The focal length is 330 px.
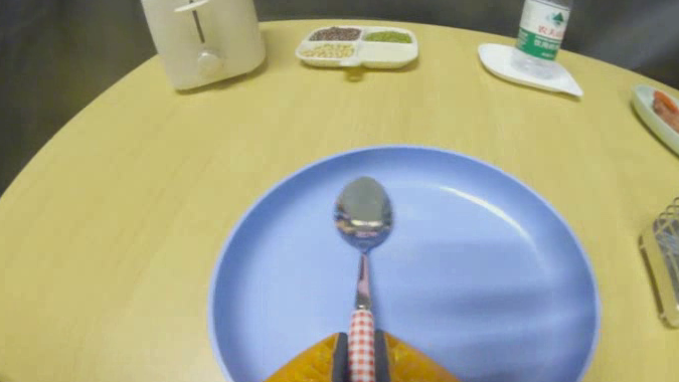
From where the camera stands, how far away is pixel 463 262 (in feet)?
0.616

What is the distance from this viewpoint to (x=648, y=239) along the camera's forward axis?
0.574 feet

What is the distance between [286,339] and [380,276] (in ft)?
0.225

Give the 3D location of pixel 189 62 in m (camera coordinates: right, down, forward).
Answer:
(-0.186, -0.182, 0.347)

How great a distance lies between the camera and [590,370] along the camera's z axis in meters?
0.128

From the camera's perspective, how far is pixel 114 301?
184mm

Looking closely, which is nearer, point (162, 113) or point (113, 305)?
point (113, 305)

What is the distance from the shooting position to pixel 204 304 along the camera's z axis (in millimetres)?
184

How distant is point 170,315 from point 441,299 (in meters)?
0.170

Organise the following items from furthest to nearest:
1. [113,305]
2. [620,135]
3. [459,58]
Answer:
[459,58] → [620,135] → [113,305]

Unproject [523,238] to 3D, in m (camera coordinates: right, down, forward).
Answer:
(0.121, 0.035, 0.191)

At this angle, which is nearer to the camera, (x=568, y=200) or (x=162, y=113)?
(x=568, y=200)

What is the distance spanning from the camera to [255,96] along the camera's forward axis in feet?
1.168

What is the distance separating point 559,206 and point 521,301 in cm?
11.0

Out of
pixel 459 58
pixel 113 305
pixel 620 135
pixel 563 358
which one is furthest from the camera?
pixel 459 58

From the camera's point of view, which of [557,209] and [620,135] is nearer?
[557,209]

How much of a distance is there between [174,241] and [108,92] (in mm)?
415

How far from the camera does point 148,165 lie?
282 mm

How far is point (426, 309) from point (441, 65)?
14.24 inches

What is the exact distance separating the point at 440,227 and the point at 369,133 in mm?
130

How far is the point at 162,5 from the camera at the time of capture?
0.273m

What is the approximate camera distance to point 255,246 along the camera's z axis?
0.620ft

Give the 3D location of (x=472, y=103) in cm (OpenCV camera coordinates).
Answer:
(14.3, -11.3, 32.9)
